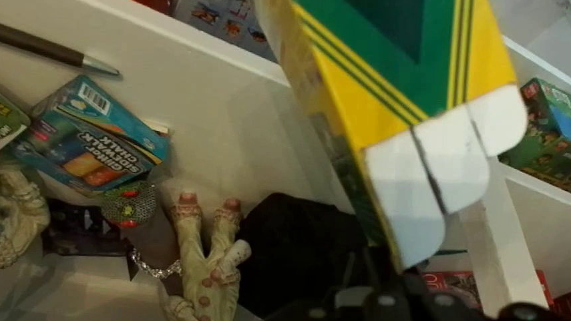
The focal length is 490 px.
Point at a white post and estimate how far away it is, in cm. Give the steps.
Location: (499, 233)
Opposite edges: (466, 248), (522, 231)
Size in the image = sqrt((522 - 466)**2 + (248 - 231)**2) = 59 px
Real size ~ 5.0 cm
Depth = focal length * real size / size in the image = 490 * 5.0 / 59 = 41.5 cm
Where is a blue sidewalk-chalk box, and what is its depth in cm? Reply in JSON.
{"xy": [95, 147], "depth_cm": 38.5}
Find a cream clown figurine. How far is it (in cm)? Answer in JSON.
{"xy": [202, 273], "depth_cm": 47.6}
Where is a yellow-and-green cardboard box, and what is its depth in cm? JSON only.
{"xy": [399, 73], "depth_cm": 13.1}
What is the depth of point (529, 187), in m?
0.534
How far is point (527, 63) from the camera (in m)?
0.745
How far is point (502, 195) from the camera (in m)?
0.423
